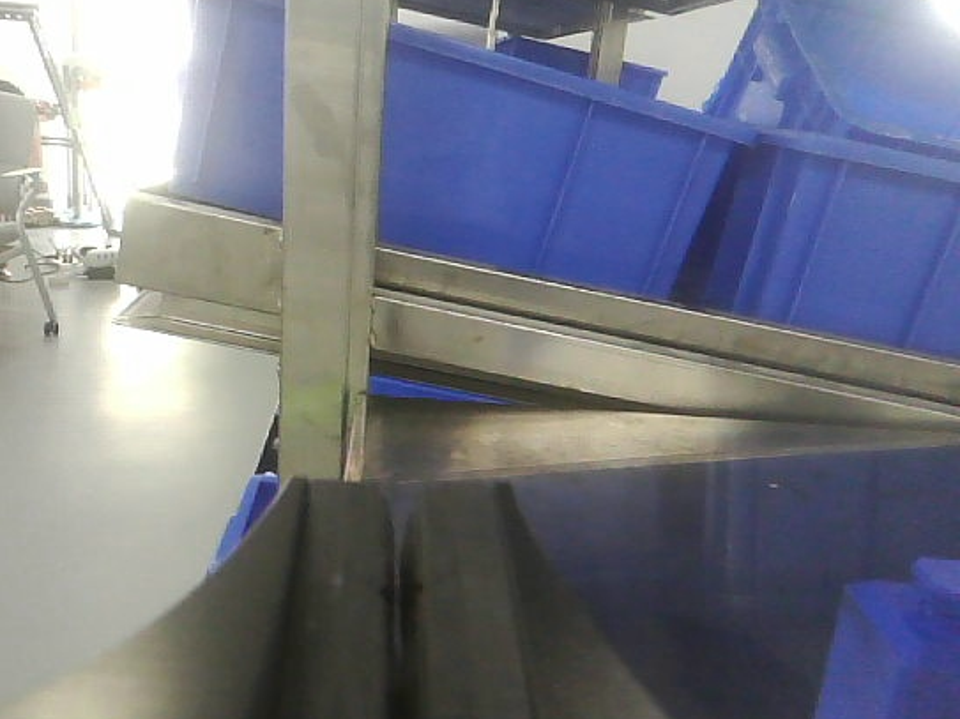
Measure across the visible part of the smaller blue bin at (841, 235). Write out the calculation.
Physical span ≈ 14.8 cm
Opposite edges: (822, 331), (860, 143)
Apparent span = sqrt((860 - 822)^2 + (331 - 143)^2) = 192 px
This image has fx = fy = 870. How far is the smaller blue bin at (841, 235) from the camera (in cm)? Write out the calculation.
Depth = focal length * physical span / apparent span = 870 * 14.8 / 192 = 67.1 cm
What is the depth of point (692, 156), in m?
0.717
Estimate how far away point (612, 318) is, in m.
0.669
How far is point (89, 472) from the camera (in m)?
2.072
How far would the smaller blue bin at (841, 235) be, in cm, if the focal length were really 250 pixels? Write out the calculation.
Depth = focal length * physical span / apparent span = 250 * 14.8 / 192 = 19.3 cm
